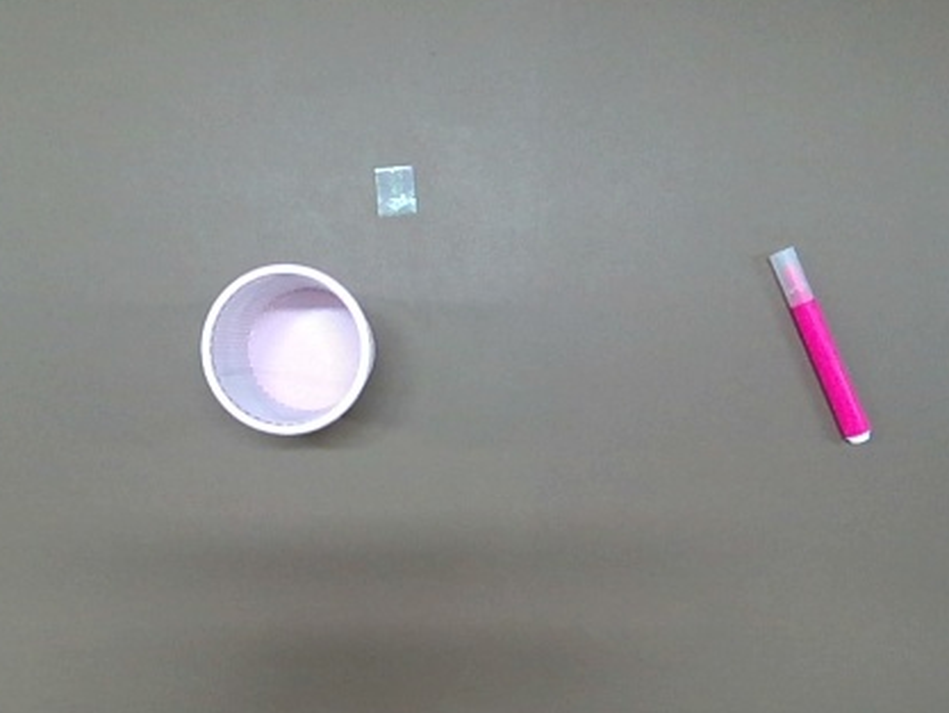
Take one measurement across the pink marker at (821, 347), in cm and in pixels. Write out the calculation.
True span ~ 13.1 cm
Opposite edges: (781, 250), (861, 442)
Apparent span = sqrt((861 - 781)**2 + (442 - 250)**2) = 208 px
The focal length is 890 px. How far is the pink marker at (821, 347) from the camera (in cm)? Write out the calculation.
Distance = focal length * true span / apparent span = 890 * 13.1 / 208 = 56.1 cm
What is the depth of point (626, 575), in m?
0.576
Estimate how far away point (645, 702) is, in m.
0.587
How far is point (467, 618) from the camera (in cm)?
58.3
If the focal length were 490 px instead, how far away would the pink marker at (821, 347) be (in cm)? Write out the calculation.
Distance = focal length * true span / apparent span = 490 * 13.1 / 208 = 30.9 cm
